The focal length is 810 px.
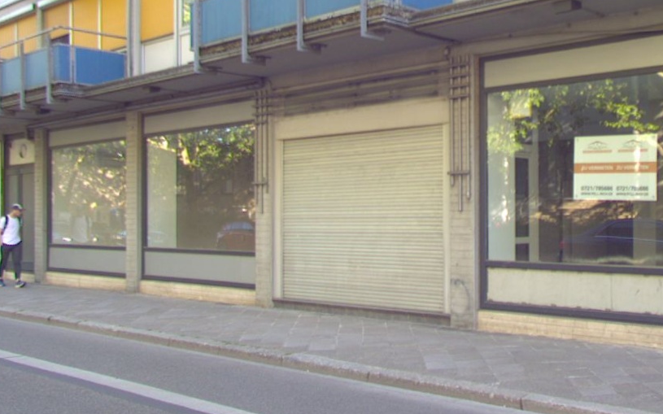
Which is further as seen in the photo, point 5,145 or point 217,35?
point 5,145

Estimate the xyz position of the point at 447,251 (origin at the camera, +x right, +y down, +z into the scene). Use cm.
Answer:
(151, 56, 1035)

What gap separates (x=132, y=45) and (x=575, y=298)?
10.3 meters

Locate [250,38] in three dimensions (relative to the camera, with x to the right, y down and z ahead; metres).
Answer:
(-1.06, -2.20, 11.05)

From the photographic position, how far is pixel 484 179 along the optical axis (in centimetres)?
997

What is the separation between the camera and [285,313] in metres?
12.5

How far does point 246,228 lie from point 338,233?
1081 cm

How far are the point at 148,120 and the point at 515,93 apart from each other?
8086 millimetres

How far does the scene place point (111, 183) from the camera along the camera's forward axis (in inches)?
782

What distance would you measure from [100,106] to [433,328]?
8.98 metres

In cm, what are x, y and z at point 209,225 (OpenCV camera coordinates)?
(-316, 47, 2172)

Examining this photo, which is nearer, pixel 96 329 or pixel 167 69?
pixel 96 329

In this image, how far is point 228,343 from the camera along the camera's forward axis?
10.1 m

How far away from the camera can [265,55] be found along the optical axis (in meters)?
11.0

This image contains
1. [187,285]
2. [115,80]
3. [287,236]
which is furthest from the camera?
[115,80]

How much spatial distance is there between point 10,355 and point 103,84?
20.5 ft

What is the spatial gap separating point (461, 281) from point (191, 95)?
6.61 metres

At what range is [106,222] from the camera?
19.8m

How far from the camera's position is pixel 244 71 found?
12.3 metres

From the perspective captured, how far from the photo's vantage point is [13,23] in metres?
20.0

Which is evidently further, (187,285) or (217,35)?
(187,285)

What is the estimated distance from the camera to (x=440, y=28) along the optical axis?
31.0ft

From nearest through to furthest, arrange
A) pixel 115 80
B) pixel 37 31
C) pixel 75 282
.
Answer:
1. pixel 115 80
2. pixel 75 282
3. pixel 37 31
